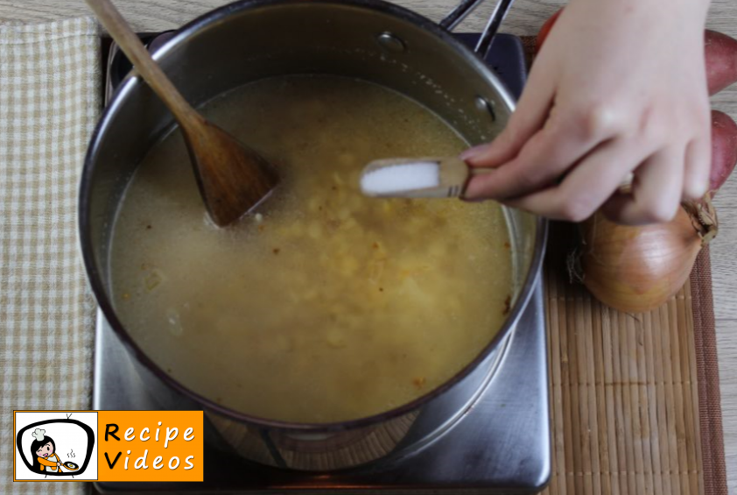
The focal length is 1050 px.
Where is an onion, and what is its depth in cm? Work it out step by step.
Pixel: (643, 258)
Opposite edges: (584, 282), (715, 226)
Span in pixels = sqrt((715 - 584)**2 + (282 - 226)**2) = 142 px
Real span ~ 7.9 cm
Distance = focal length * real span / span in pixels = 1050 * 7.9 / 142 = 58.4 cm
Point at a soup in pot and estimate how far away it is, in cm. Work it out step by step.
Pixel: (310, 262)
Opposite edges: (110, 262), (509, 262)
Span in pixels = 509 - 110 = 399 px
Real span ~ 21.6 cm
Distance = focal length * real span / span in pixels = 1050 * 21.6 / 399 = 56.8 cm
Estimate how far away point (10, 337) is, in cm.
59.2
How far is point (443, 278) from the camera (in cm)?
56.8
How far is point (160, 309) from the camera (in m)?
0.560
